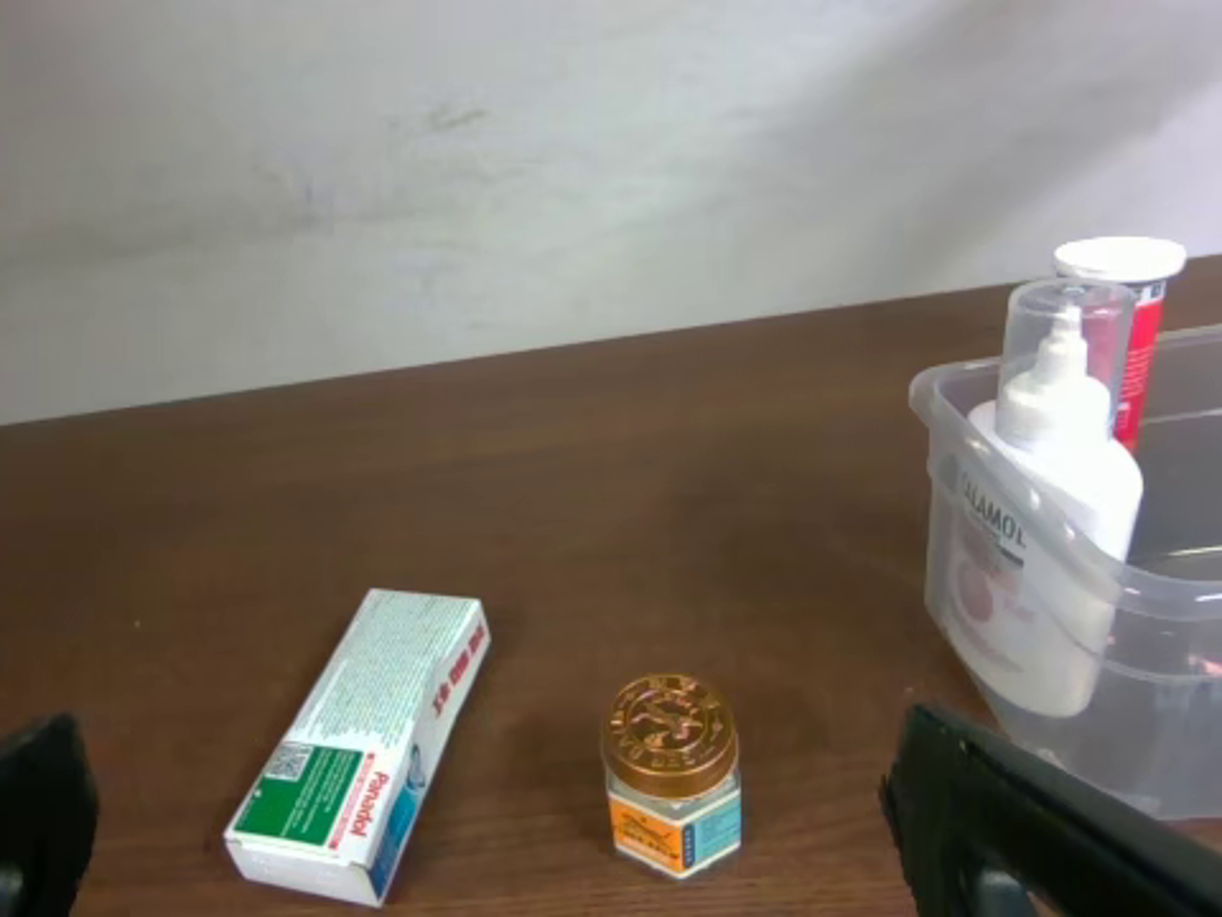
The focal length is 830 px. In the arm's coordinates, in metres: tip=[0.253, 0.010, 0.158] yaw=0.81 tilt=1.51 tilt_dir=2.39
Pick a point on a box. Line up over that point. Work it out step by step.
Box: at (319, 831)
Spot straight below the gripper: below the picture
Offset right in the picture ≈ -0.077 m
Offset up in the picture ≈ 0.095 m
Picture right, in the arm's axes = (cos(yaw), sin(yaw)) = (cos(0.81), sin(0.81)) = (0.689, 0.724)
Picture up, in the arm's axes = (-sin(yaw), cos(yaw)) = (-0.724, 0.689)
Move = offset right * picture right + offset up * picture up = -0.077 * (0.689, 0.724) + 0.095 * (-0.724, 0.689) = (-0.122, 0.010) m
New position = tip + move = (0.253, 0.010) + (-0.122, 0.010) = (0.131, 0.020) m
Length of the move = sqrt((-0.122)^2 + 0.010^2) = 0.122 m
Lined up already (within 0.02 m)? 0.122 >= 0.02, so no
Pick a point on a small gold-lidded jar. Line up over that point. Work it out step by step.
Small gold-lidded jar: at (668, 727)
Spot straight below the gripper: below the picture
Offset right in the picture ≈ 0.032 m
Offset up in the picture ≈ 0.105 m
Picture right, in the arm's axes = (cos(yaw), sin(yaw)) = (cos(0.81), sin(0.81)) = (0.689, 0.724)
Picture up, in the arm's axes = (-sin(yaw), cos(yaw)) = (-0.724, 0.689)
Move = offset right * picture right + offset up * picture up = 0.032 * (0.689, 0.724) + 0.105 * (-0.724, 0.689) = (-0.054, 0.096) m
New position = tip + move = (0.253, 0.010) + (-0.054, 0.096) = (0.199, 0.106) m
Length of the move = sqrt((-0.054)^2 + 0.096^2) = 0.110 m
Lined up already (within 0.02 m)? 0.110 >= 0.02, so no
